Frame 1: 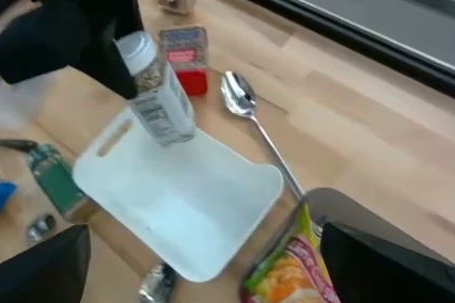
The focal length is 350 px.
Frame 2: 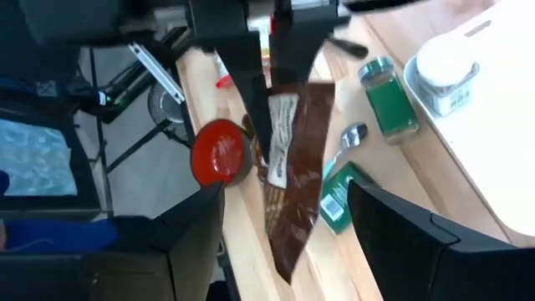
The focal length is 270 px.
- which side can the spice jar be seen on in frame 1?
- left
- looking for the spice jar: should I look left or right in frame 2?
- right
